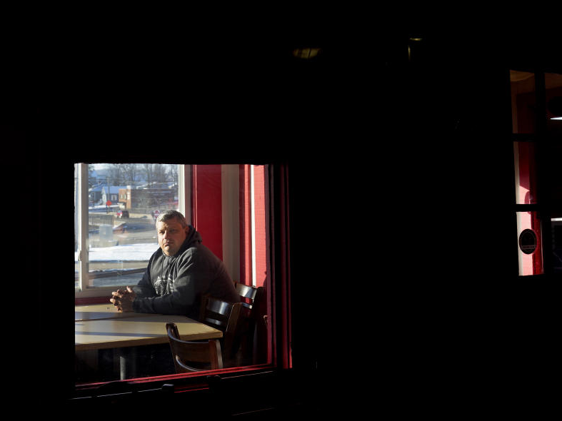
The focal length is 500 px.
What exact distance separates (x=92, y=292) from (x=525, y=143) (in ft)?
10.5

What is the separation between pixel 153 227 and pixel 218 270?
681 millimetres

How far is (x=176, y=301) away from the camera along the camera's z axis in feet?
14.2

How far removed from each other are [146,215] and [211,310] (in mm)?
1029

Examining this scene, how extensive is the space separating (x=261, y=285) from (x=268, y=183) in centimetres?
268

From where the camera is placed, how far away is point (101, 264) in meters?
3.40

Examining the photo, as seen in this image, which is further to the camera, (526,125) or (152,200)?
(152,200)

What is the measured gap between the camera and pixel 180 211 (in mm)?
5414

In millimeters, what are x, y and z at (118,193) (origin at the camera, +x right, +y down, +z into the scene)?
(-1103, -114, 3480)

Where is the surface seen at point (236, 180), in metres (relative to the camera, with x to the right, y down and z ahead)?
(-0.49, -0.33, 5.51)

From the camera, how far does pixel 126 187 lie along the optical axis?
361 cm

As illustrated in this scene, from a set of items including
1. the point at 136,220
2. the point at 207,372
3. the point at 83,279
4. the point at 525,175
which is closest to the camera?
the point at 207,372

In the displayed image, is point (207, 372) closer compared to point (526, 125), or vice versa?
point (207, 372)

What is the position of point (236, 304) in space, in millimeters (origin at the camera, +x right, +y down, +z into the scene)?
(-344, 720, 3877)

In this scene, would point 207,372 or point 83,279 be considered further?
point 83,279

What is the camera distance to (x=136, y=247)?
413 cm

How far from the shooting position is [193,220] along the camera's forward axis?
18.4 ft

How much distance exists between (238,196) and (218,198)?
254mm

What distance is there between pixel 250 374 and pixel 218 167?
4.00 m

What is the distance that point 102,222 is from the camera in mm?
3035

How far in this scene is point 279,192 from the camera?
2144 millimetres

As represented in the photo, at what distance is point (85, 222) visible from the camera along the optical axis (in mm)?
2584

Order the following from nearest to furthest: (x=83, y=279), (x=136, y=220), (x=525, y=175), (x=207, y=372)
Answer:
(x=207, y=372) < (x=525, y=175) < (x=83, y=279) < (x=136, y=220)
